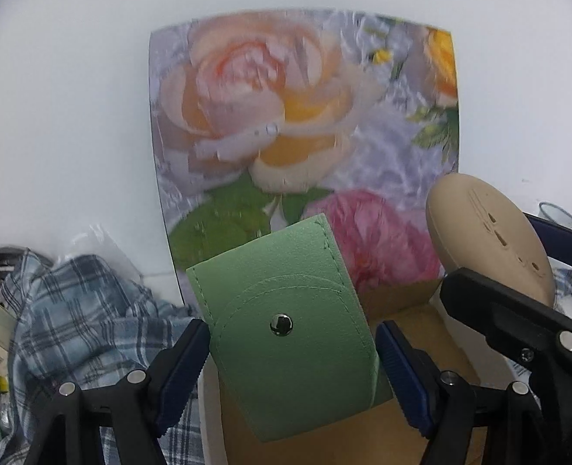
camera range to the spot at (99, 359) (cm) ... 20.5
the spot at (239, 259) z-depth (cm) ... 11.2
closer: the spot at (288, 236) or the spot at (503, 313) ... spot at (503, 313)
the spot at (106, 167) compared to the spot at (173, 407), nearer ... spot at (173, 407)
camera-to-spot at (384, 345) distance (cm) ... 9.6
